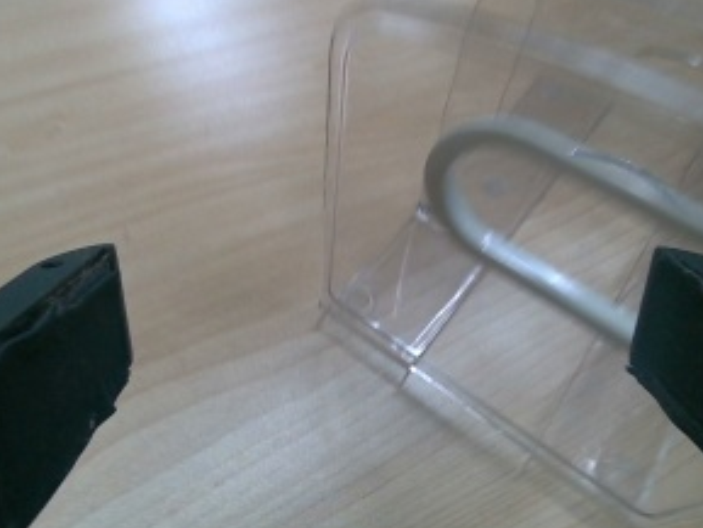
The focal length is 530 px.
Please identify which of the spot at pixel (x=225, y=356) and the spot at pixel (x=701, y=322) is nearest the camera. The spot at pixel (x=701, y=322)
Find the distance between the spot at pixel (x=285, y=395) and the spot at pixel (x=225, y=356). 31 mm
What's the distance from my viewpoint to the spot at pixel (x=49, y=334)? 70 mm
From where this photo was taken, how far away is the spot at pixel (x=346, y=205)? 269 mm
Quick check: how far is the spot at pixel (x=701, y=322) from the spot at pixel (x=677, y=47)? 379 mm
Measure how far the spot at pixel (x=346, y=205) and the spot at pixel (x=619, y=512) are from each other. 175 mm
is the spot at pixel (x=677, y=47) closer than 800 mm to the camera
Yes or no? Yes
